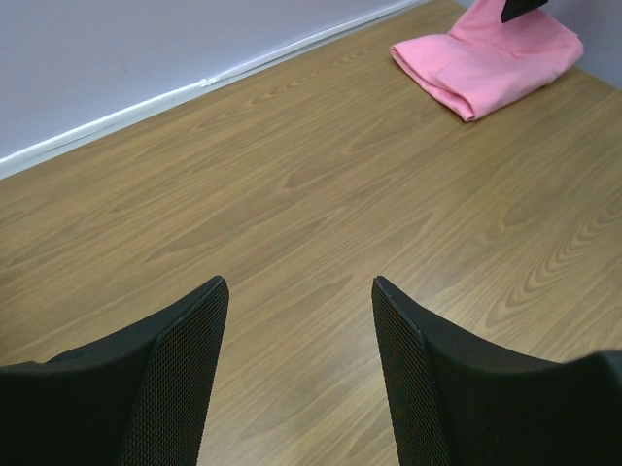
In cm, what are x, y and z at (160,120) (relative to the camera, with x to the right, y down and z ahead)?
(-22.8, -17.6, 56.4)

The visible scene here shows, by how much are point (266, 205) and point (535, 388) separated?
0.445 m

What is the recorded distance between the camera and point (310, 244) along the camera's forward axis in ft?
1.463

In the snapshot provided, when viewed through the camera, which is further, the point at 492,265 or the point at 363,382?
the point at 492,265

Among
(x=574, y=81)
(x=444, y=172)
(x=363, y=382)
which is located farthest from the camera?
(x=574, y=81)

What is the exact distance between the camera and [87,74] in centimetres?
52.4

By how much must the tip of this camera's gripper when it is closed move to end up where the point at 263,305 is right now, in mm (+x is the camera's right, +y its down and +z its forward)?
(-47, 55, 255)

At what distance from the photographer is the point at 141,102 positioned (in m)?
0.594

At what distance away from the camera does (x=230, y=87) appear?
608 mm

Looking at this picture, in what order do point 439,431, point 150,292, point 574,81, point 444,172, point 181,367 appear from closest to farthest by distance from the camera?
point 439,431, point 181,367, point 150,292, point 444,172, point 574,81

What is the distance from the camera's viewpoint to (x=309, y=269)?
0.428 m

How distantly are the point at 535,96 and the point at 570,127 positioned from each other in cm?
7.8

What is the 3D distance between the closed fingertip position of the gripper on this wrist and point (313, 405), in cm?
24.4

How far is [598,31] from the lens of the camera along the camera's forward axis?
61.2 cm

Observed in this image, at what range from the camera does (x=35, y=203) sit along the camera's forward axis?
477 mm

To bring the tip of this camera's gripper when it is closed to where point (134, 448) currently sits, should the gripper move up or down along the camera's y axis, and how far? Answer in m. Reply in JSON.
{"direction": "down", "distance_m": 0.026}

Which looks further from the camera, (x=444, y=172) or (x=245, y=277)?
(x=444, y=172)

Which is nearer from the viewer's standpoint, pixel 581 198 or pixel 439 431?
pixel 439 431

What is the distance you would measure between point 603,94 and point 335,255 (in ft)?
1.745

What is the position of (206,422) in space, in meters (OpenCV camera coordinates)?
(-0.097, 0.167, 0.342)

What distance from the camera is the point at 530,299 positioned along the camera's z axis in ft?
1.343

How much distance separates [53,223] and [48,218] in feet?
0.040

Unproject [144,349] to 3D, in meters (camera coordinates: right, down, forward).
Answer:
(-0.036, 0.023, 0.080)

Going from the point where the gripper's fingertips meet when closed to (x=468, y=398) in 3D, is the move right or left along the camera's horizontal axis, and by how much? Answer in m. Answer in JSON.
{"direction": "right", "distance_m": 0.030}

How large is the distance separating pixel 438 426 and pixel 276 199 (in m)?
0.424

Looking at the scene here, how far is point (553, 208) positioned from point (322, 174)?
0.298 meters

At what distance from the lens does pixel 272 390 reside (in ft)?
1.173
